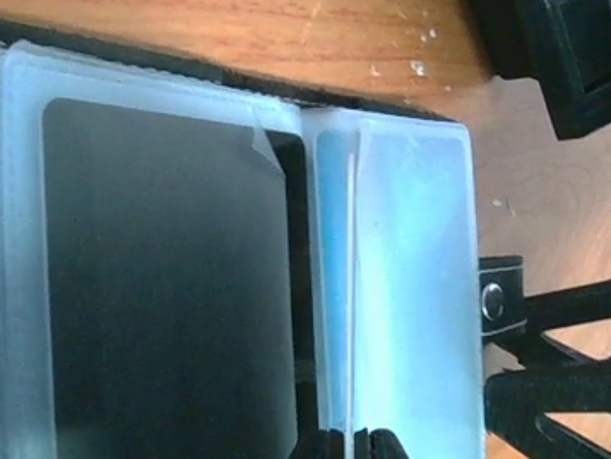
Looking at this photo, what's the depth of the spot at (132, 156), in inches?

~3.6 in

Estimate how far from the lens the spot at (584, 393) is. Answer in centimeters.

~16.0 cm

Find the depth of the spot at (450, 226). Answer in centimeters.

~15.9 cm

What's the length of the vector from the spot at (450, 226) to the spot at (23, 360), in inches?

~4.2 in

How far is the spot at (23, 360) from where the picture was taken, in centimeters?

~7.9 cm

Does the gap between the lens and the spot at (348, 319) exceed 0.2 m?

no

